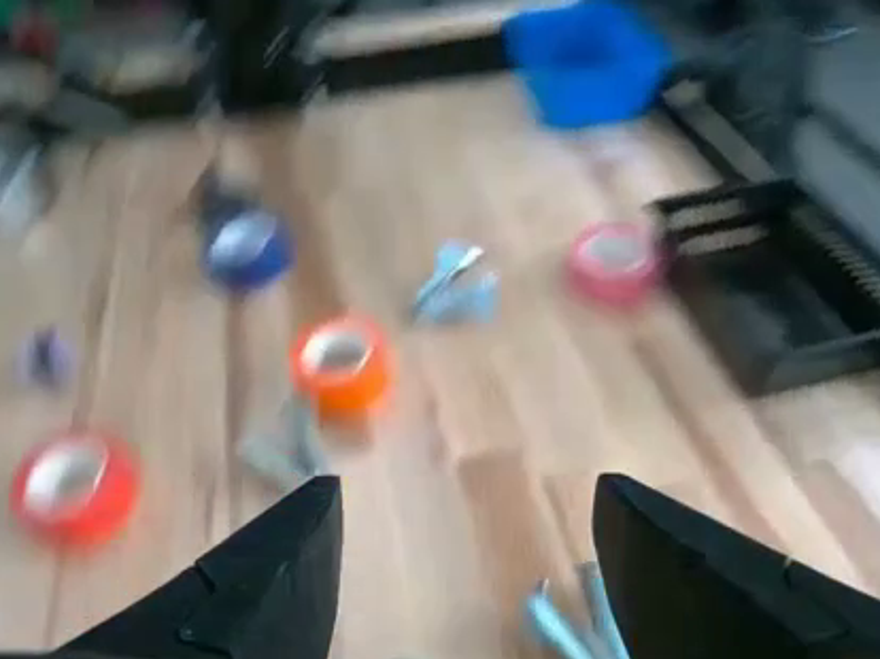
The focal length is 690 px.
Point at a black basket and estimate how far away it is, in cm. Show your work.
Position in the image: (804, 307)
Endpoints: (727, 187), (855, 370)
Apparent span = sqrt((855 - 727)^2 + (370 - 187)^2) = 223 px
Physical span ≈ 15.0 cm
Distance = focal length * physical span / apparent span = 690 * 15.0 / 223 = 46.4 cm
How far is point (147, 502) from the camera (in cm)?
39.5
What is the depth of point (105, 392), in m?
0.453
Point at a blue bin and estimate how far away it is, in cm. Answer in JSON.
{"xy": [585, 52], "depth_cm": 72.3}
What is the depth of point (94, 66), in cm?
74.4
